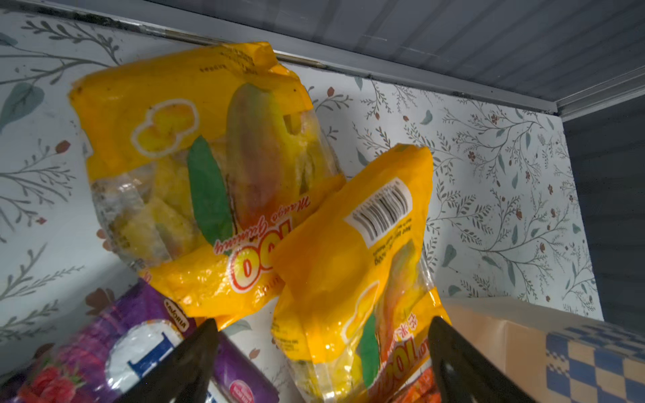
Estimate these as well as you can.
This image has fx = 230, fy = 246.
Up or down, and how much, to bring the fingers in line with the purple packet at <95, 367> in the wrist camera picture (cm)?
3.9 cm down
How far ahead along the tool axis is the yellow snack packet at <211, 164> from the TCP (cm)?
roughly 6.3 cm
Distance the end effector must still advance to draw level with the purple packet at <95, 367> (cm)?
roughly 1.0 cm
sideways offset the yellow snack packet at <211, 164> vs gripper
I need it in cm.
6.1 cm to the left
My camera shows the yellow snack packet at <211, 164>; should I move up or down in this frame to point straight at it?
up
Determine the left-right offset of the purple packet at <95, 367> from the fingertips. I need it in cm.
11.9 cm to the left
